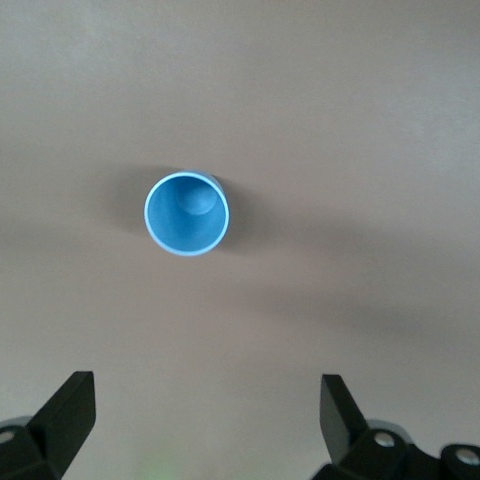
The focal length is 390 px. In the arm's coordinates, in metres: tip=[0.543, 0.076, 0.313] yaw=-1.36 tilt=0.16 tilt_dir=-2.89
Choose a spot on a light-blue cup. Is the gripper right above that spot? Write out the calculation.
Light-blue cup: pixel (186, 204)
Where the gripper would land: (221, 242)
Offset right in the image ≈ -0.043 m
Offset up in the image ≈ 0.018 m
Image right, in the arm's axes = (cos(yaw), sin(yaw)) = (cos(-1.36), sin(-1.36)) = (0.209, -0.978)
Image up, in the arm's axes = (-sin(yaw), cos(yaw)) = (0.978, 0.209)
Move = offset right × image right + offset up × image up = -0.043 × (0.209, -0.978) + 0.018 × (0.978, 0.209) = (0.009, 0.046) m
New position = tip + move = (0.543, 0.076) + (0.009, 0.046) = (0.552, 0.122) m
Length of the move = √(0.009² + 0.046²) = 0.047 m
Lined up (within 0.02 m)? 0.047 ≥ 0.02, so no
